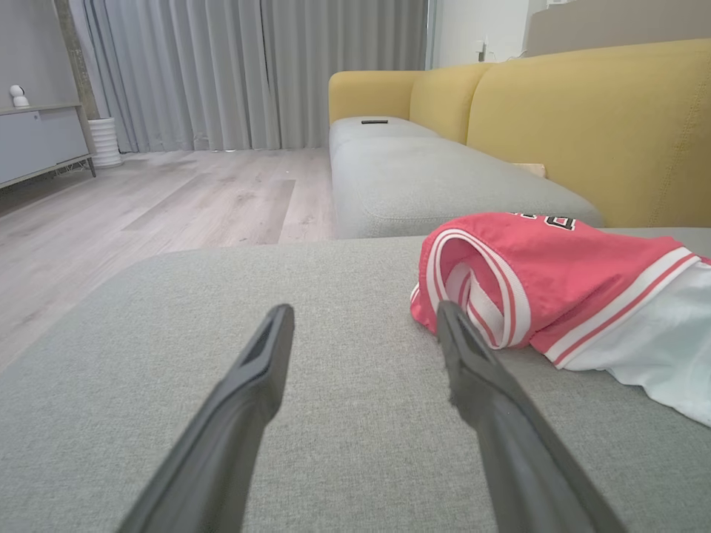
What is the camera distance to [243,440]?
69mm

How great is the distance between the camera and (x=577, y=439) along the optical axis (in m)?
0.220

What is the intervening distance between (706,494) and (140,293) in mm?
507

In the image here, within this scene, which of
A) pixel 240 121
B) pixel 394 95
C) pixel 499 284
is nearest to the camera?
pixel 499 284

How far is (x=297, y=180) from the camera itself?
2.493m

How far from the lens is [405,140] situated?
4.792 feet

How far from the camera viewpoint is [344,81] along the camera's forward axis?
9.104ft

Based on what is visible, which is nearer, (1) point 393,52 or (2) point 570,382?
(2) point 570,382

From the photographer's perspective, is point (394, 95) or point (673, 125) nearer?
point (673, 125)

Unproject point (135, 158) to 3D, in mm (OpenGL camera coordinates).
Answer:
(-2004, 981, -3323)

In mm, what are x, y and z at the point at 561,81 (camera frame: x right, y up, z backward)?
(580, 522, -1012)

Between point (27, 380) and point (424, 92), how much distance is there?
99.39 inches

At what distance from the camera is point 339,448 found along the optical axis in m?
0.221

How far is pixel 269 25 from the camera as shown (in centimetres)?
329.9

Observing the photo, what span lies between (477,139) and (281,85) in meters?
2.574

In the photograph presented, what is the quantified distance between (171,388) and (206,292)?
14.2cm

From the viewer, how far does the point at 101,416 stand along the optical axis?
9.74 inches

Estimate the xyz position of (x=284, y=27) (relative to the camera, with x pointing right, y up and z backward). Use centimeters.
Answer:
(-63.8, 216.5, -331.9)

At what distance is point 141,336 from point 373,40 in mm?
3805

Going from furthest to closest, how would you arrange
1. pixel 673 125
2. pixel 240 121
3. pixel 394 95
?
pixel 240 121 > pixel 394 95 > pixel 673 125

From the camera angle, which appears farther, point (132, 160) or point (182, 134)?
point (182, 134)

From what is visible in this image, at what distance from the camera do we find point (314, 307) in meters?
0.350

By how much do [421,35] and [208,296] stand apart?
384.7 cm
